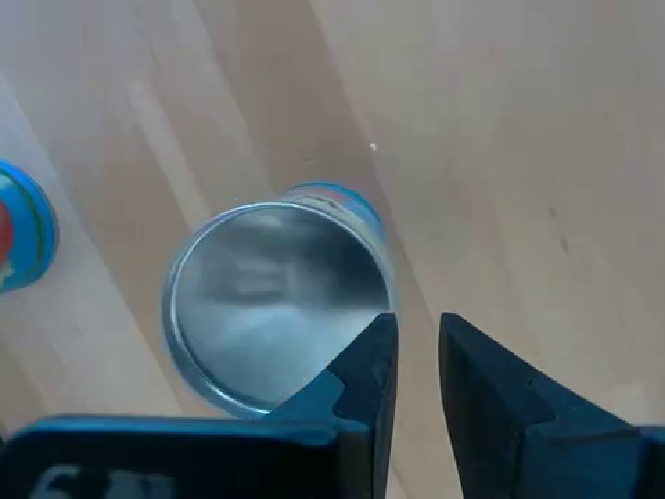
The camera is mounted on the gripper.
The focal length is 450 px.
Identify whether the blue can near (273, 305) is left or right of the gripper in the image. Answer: left
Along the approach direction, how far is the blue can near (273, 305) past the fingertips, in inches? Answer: roughly 1.0 inches
